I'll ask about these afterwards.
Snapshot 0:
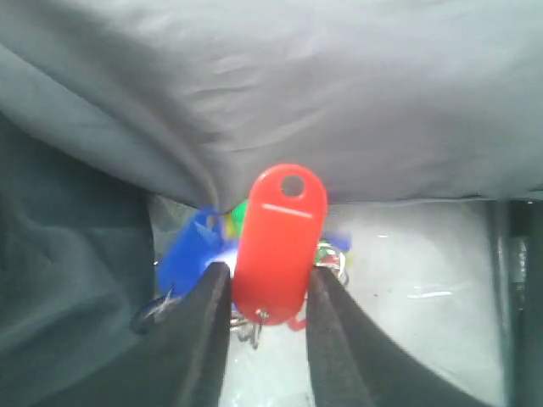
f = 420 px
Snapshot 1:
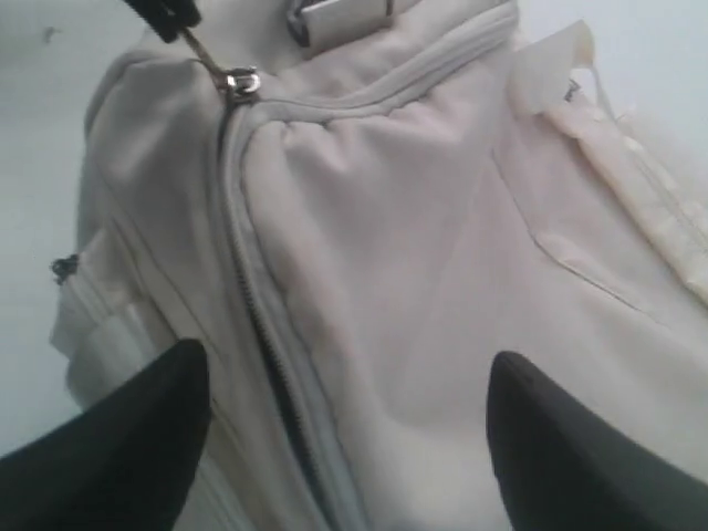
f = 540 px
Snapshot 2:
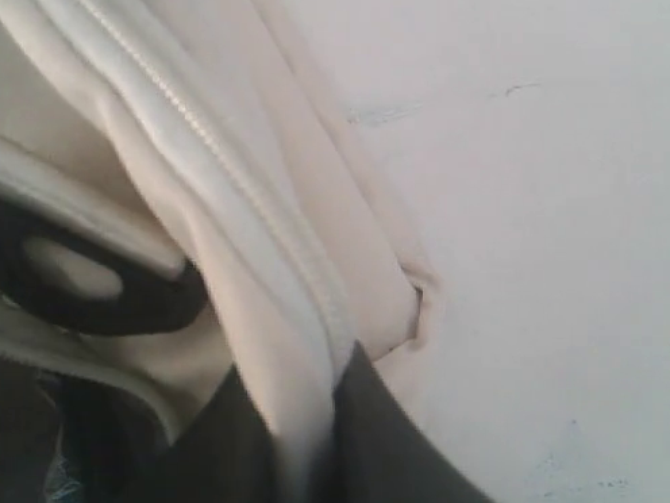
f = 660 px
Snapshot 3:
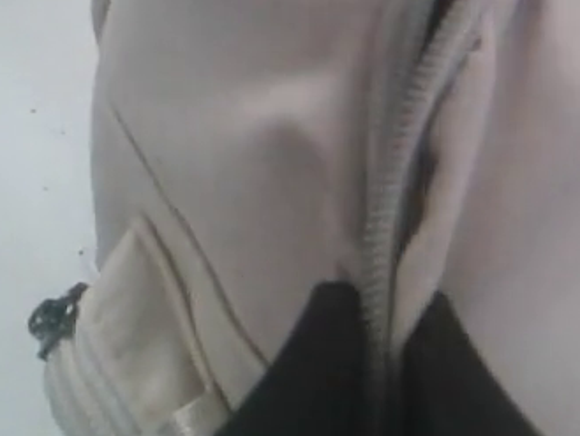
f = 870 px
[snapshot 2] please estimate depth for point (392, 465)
7.9 cm
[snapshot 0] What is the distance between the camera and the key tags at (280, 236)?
10.5 cm
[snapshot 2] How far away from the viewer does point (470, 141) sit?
24.9 cm
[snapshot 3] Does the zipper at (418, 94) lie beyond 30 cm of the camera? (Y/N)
N
